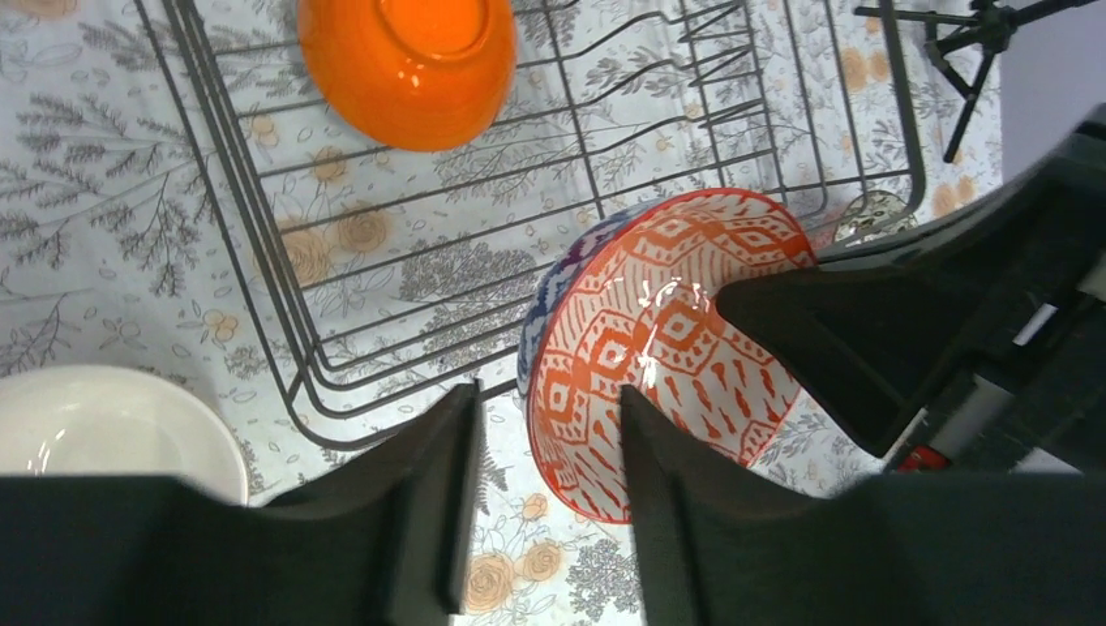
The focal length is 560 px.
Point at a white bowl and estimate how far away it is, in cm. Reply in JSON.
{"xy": [98, 420], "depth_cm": 27.1}
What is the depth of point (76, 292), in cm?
26.9
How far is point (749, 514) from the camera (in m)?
0.062
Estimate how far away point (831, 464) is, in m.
0.510
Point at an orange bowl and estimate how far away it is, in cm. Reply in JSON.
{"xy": [408, 59], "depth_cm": 26.3}
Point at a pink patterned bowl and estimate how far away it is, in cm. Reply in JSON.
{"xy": [639, 333], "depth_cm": 21.5}
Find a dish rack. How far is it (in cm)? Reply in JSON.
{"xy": [389, 320], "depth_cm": 32.6}
